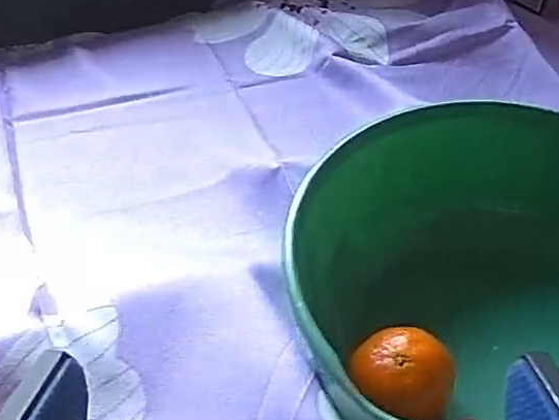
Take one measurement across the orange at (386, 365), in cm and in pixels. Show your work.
Physical span ≈ 4.6 cm
Edge pixels: (348, 352), (453, 388)
Apparent span = √((453 − 348)² + (388 − 352)²) = 111 px
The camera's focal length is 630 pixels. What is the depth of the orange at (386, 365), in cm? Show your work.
Distance from the camera = focal length × physical span ÷ apparent span = 630 × 4.6 ÷ 111 = 26.1 cm
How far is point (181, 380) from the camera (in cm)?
25.3
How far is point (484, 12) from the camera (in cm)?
51.1
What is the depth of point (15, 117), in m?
0.431
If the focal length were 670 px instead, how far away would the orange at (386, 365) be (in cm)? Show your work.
Distance from the camera = focal length × physical span ÷ apparent span = 670 × 4.6 ÷ 111 = 27.8 cm
